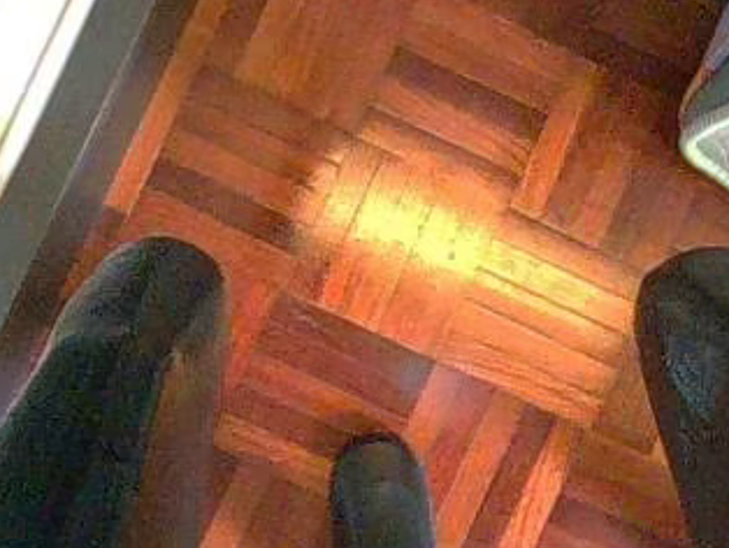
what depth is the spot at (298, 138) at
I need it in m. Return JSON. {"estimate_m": 0.690}
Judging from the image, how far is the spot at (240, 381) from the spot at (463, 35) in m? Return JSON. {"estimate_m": 0.301}
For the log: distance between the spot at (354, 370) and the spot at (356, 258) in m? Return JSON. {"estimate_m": 0.081}
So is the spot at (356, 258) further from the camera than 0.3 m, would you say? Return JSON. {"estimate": true}
